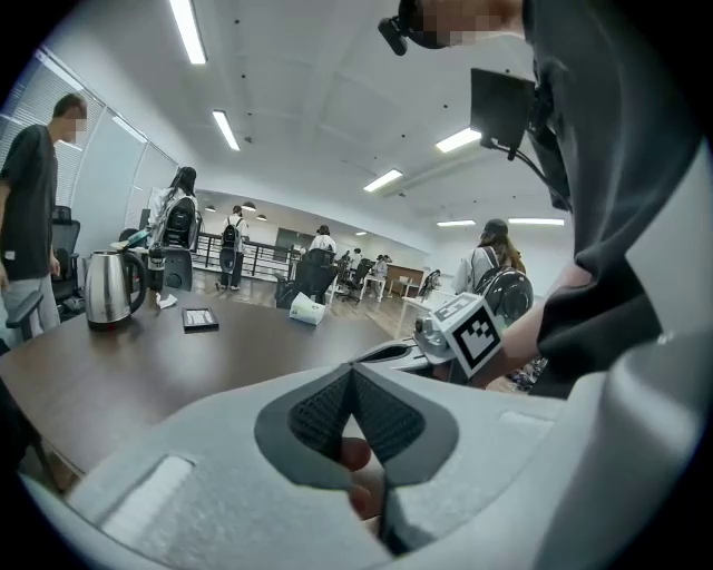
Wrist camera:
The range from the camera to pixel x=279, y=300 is 1.9 m.
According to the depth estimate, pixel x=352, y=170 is 4.1 m from the camera.
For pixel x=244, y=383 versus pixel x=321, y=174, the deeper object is pixel x=321, y=174.
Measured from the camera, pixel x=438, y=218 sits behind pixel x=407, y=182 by 1.4 m.
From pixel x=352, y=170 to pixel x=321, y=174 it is 0.9 m.
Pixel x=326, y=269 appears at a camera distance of 1.8 m.
